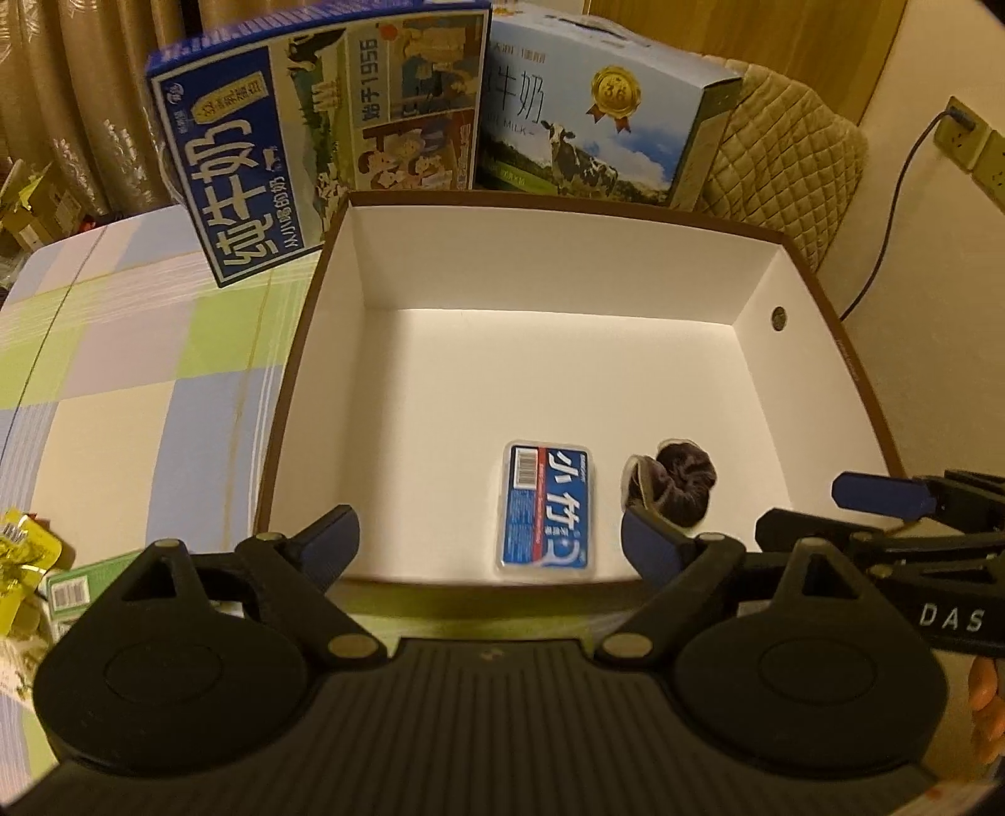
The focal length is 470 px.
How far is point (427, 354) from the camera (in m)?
0.36
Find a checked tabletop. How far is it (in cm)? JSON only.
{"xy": [126, 352], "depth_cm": 33.9}
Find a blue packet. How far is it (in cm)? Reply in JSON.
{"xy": [545, 508], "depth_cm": 26.7}
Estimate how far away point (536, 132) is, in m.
0.40
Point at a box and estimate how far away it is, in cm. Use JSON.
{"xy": [777, 280], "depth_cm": 33.1}
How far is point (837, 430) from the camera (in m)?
0.26
